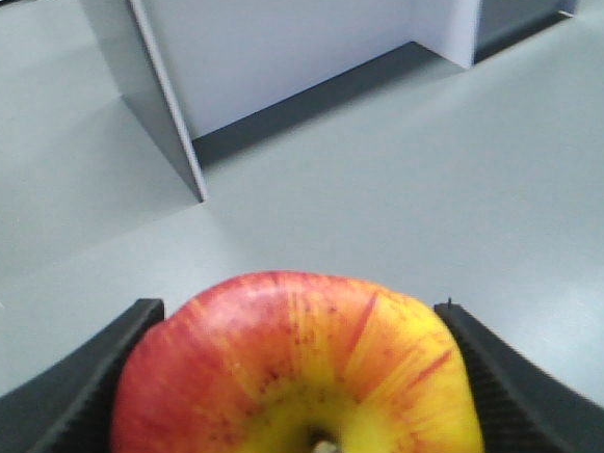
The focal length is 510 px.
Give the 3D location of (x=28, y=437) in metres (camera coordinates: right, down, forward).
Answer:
(-0.039, 0.030, 0.075)

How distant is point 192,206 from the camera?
1644 millimetres

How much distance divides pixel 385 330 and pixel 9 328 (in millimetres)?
1561

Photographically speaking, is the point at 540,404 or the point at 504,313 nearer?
the point at 540,404

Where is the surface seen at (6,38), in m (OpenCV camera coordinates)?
(-1.500, -0.956, 2.603)

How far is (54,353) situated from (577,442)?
4.702 ft

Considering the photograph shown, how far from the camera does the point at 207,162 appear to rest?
5.851 feet

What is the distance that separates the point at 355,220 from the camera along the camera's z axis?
1531mm

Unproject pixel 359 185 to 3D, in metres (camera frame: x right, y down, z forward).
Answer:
(0.182, -0.131, 1.629)

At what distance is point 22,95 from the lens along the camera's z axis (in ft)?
7.28

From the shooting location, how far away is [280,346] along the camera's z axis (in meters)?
0.10

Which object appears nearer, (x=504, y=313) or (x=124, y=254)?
(x=504, y=313)

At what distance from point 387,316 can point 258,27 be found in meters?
1.79

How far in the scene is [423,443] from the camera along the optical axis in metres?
0.09

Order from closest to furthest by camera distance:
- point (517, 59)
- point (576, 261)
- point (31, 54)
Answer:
point (576, 261) → point (517, 59) → point (31, 54)

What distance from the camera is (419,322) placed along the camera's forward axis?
104mm

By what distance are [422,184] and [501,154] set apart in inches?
11.40

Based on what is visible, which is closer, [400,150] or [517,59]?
[400,150]

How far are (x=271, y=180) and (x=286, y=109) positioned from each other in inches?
15.45

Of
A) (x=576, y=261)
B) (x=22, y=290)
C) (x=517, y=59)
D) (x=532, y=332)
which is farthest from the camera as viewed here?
(x=517, y=59)

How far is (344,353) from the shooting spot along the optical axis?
0.10 metres

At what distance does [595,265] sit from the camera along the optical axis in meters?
1.34

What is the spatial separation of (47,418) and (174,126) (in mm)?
1449
